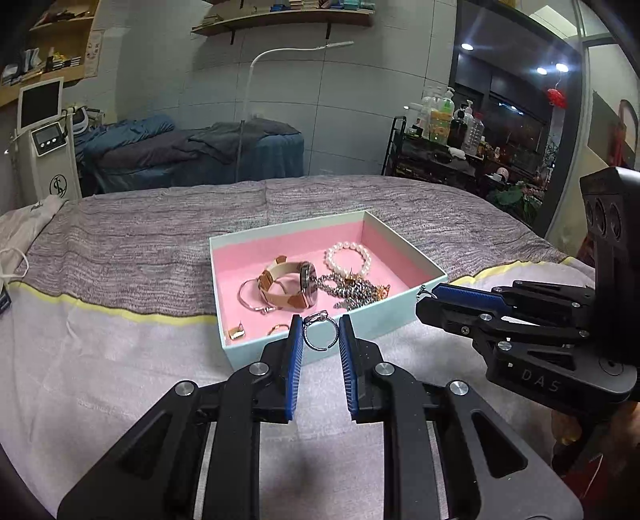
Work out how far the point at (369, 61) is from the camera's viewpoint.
Around 1046 millimetres
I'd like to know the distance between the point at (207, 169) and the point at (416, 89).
Around 1173 millimetres
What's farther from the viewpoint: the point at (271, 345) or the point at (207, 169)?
The point at (207, 169)
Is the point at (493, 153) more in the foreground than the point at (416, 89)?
No
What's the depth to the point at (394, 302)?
Around 184 millimetres
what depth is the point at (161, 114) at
Around 1515 millimetres
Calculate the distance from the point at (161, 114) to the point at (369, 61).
Around 1702 millimetres
